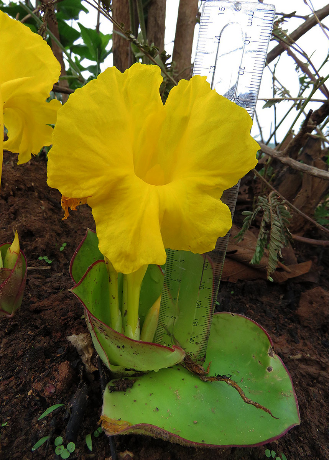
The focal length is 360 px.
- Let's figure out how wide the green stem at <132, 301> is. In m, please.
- 0.008 m
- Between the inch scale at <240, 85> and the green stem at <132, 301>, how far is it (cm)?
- 11.3 cm
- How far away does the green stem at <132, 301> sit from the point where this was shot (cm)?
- 16.3 cm
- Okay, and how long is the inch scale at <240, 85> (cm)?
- 17.1 cm
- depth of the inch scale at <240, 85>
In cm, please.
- 17.2 cm
